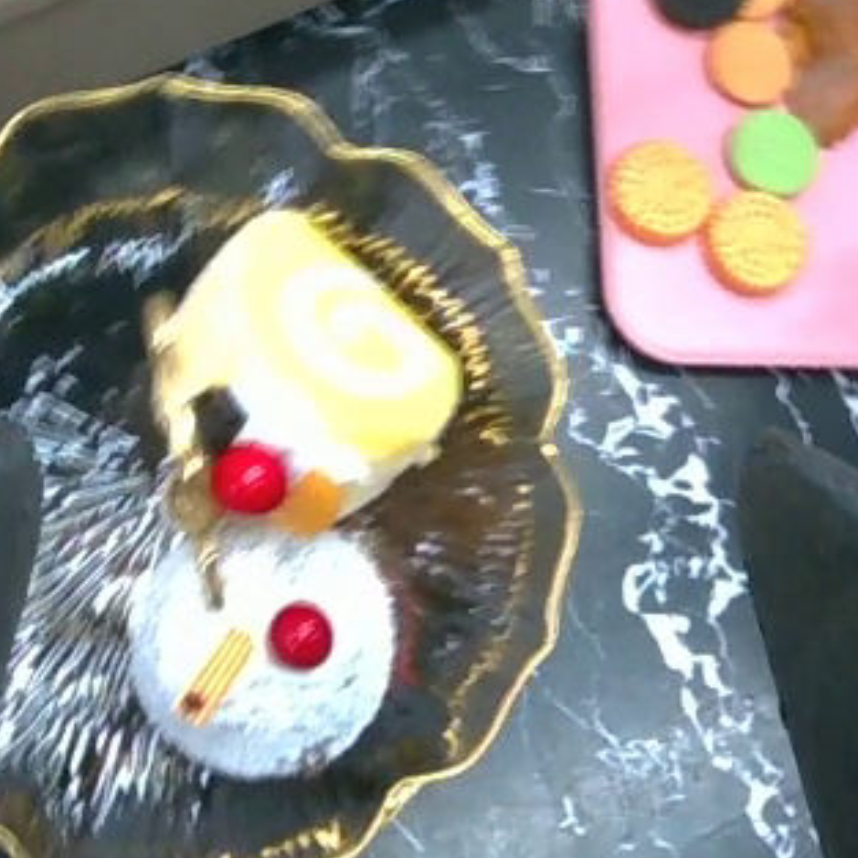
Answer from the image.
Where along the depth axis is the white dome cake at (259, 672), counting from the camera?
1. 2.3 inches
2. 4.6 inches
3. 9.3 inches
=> 3
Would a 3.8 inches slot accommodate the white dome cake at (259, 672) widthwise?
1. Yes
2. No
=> 1
